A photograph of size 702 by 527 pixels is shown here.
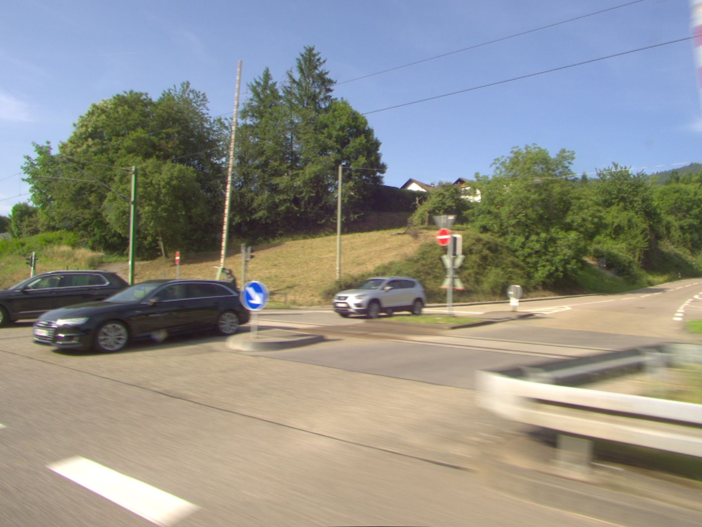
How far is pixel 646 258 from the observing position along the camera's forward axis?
7024cm

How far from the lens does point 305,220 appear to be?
157ft

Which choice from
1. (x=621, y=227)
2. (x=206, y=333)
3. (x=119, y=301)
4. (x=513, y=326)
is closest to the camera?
(x=119, y=301)

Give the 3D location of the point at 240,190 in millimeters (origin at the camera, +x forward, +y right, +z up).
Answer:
(46813, -11684, 7491)

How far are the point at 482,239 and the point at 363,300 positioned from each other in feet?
83.4

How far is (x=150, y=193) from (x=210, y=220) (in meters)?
11.5

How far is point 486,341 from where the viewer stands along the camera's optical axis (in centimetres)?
1006

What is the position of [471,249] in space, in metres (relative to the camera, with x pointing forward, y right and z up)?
(36.23, 10.30, 1.18)

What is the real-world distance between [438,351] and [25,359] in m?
7.72

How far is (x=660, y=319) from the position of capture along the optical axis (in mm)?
19365

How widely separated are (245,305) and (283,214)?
123 ft

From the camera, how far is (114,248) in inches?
1901

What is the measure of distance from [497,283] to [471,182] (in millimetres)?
15562

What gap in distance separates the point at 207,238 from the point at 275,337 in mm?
40593

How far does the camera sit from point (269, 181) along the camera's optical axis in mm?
46494

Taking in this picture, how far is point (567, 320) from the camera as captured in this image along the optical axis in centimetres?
1760

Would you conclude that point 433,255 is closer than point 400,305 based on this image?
No

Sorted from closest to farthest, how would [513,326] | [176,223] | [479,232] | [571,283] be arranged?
[513,326] → [176,223] → [479,232] → [571,283]

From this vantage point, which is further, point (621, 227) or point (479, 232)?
point (621, 227)

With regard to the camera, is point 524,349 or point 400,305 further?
point 400,305

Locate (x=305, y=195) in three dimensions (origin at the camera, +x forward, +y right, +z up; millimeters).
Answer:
(44572, -4637, 6684)

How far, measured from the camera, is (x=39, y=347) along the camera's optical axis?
30.8ft

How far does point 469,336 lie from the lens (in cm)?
1119
